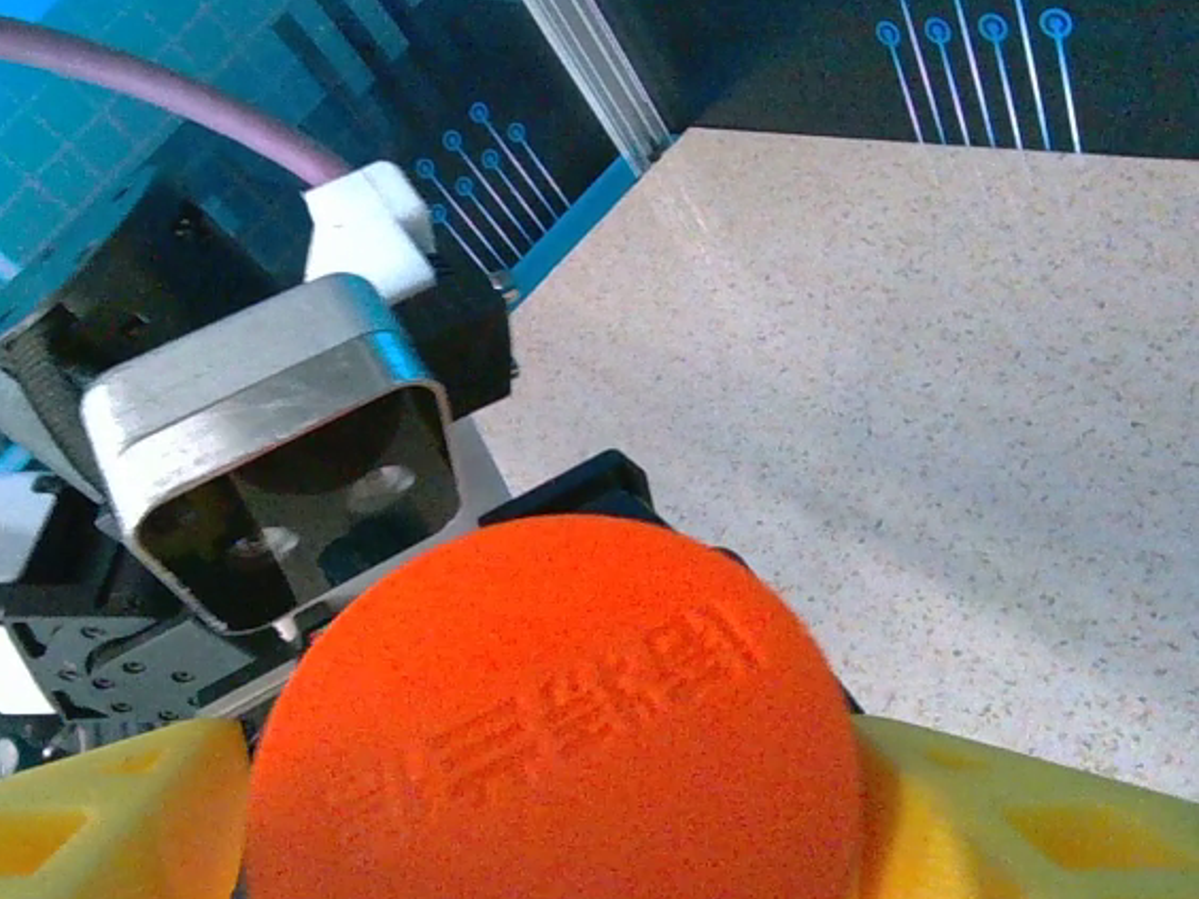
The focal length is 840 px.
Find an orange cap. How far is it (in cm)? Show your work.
Position in the image: (568, 738)
Edges: (264, 734), (851, 734)
Span in the image = 851 − 264 = 587 px
Real span ≈ 5.1 cm
Distance from the camera = focal length × real span / span in the image = 840 × 5.1 / 587 = 7.3 cm
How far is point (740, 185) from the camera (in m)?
0.687
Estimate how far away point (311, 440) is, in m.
0.102
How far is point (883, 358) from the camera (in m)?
0.490
